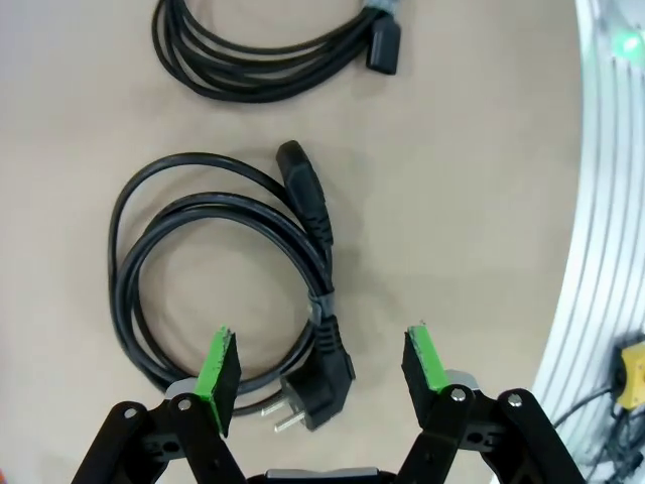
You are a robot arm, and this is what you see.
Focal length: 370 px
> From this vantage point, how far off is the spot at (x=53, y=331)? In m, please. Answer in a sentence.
That's 0.239 meters.
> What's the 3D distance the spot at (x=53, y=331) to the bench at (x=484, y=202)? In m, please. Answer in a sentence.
I'd say 0.335 meters.
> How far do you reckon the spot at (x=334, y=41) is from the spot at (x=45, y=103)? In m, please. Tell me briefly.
~0.219 meters
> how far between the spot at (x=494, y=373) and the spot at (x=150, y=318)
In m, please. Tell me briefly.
About 0.242 meters apart.
